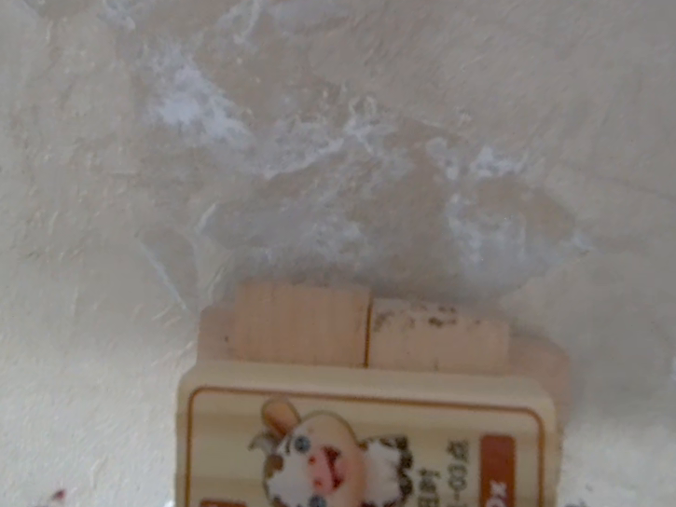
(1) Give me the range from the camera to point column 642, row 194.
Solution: 14 centimeters
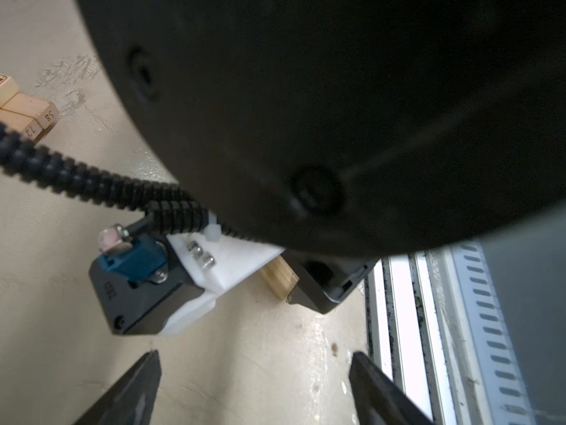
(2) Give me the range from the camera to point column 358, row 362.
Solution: 9 centimeters
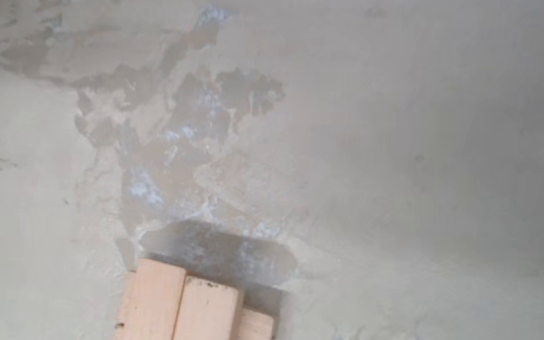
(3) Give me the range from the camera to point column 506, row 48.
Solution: 23 centimeters
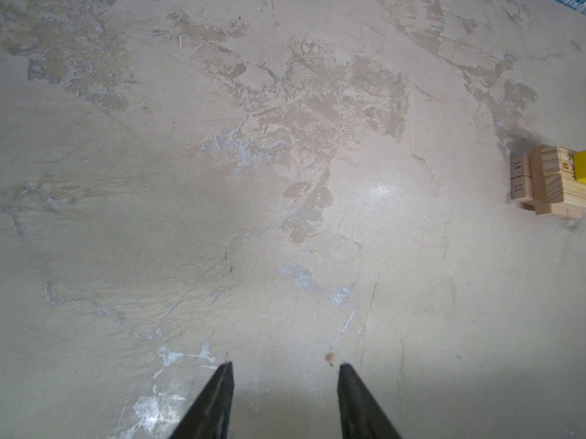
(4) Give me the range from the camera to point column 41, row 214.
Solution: 17 centimeters
